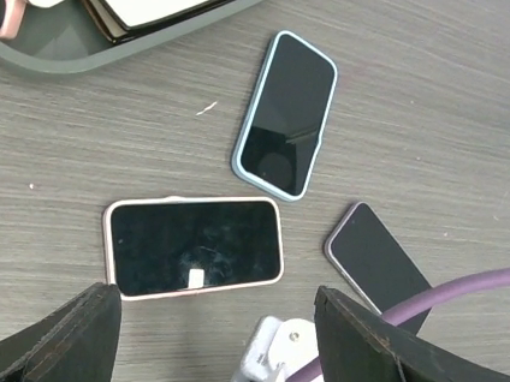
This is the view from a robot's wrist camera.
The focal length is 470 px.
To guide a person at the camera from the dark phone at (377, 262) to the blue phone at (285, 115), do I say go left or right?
Left
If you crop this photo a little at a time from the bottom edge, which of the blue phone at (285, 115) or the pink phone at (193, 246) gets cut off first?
The pink phone
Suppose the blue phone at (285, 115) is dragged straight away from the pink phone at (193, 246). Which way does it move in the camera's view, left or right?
Right
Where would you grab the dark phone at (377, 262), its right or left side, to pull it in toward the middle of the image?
Left
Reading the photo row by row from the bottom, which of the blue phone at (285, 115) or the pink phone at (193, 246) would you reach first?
The pink phone
